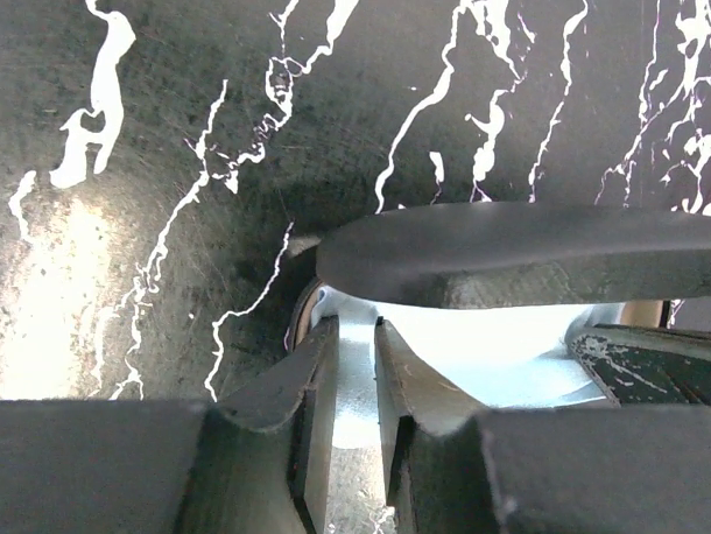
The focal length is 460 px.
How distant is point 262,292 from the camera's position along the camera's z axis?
153 mm

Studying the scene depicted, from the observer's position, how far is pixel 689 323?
0.716 ft

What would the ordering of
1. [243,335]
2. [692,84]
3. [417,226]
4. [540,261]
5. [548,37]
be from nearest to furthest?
[540,261] → [417,226] → [243,335] → [548,37] → [692,84]

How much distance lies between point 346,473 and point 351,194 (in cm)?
10.5

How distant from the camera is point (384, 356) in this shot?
117 millimetres

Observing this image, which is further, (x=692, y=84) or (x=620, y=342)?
(x=692, y=84)

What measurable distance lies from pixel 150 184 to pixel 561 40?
16.1 cm

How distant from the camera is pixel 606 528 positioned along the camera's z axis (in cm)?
2.8

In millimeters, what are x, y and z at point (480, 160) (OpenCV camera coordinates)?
(48, -40, 172)

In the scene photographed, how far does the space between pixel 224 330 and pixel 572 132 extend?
0.16 meters

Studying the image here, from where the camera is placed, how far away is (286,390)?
3.49 inches

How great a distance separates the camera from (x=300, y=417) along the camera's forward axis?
0.08 m

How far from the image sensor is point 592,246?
0.10m

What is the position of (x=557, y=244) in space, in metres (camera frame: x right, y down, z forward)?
(0.047, -0.005, 0.105)

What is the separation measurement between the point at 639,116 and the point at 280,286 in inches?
6.64

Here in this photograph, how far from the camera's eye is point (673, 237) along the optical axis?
0.11 meters

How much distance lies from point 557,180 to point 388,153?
0.07m

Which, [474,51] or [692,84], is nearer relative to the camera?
[474,51]

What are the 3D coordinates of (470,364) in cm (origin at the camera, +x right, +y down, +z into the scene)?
(4.5, 3.8, 17.7)

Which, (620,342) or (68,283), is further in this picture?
(620,342)

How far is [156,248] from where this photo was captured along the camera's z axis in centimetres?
14.1

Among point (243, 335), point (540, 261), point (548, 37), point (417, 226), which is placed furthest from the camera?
point (548, 37)
